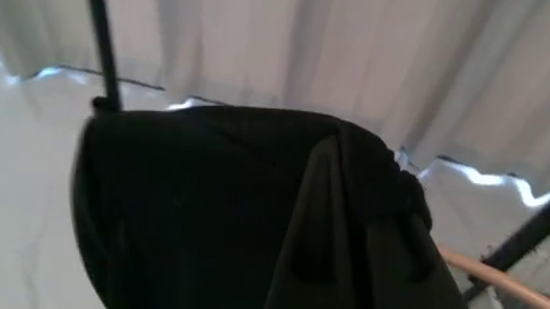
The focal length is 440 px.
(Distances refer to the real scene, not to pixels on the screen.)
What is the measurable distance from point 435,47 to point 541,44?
0.30 m

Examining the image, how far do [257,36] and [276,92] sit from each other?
0.24m

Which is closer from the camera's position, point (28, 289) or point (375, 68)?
point (28, 289)

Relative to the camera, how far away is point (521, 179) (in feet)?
5.40

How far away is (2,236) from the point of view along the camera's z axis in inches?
49.62

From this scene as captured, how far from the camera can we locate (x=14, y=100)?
1.55 metres

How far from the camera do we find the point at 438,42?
4.142 ft

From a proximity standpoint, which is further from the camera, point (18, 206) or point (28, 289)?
point (18, 206)

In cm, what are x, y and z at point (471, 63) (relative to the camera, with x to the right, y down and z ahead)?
(59.3, -27.4, 126.4)

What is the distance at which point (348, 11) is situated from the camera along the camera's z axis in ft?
4.28

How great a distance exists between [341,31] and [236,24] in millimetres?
346

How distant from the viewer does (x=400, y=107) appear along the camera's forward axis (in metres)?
1.49

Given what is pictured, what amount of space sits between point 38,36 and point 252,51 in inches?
29.40

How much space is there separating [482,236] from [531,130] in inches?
16.16

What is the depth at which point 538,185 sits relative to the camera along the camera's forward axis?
1589mm

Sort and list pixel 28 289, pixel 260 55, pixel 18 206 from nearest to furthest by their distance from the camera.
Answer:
pixel 28 289 → pixel 18 206 → pixel 260 55

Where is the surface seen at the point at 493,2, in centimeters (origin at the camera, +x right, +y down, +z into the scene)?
(58.9, -41.2, 112.7)

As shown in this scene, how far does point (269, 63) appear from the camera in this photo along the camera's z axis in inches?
59.88

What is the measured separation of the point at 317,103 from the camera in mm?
1595

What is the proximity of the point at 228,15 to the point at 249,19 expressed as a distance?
71 millimetres

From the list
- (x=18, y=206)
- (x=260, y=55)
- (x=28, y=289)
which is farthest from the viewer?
(x=260, y=55)

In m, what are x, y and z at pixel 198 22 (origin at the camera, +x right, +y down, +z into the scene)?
(-0.248, -0.438, 1.458)
